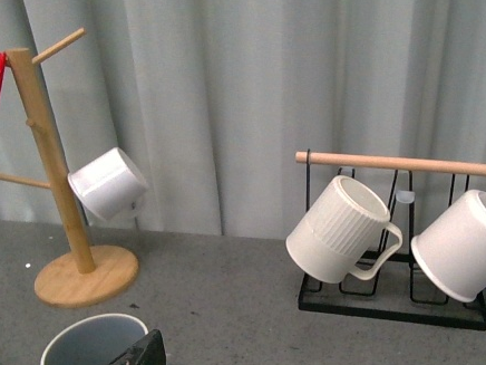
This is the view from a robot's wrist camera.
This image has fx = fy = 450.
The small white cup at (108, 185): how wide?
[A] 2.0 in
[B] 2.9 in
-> B
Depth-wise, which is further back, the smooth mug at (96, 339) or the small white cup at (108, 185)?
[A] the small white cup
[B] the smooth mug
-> A
